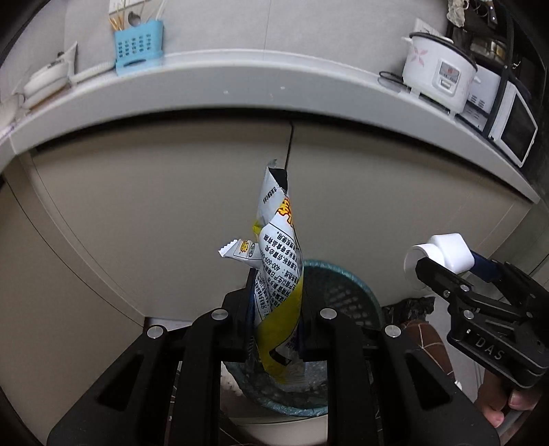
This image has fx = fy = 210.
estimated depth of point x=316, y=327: 8 centimetres
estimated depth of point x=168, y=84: 13 centimetres
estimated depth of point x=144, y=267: 36 centimetres
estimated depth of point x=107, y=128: 15 centimetres
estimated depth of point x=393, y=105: 16 centimetres
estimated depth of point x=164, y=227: 28 centimetres
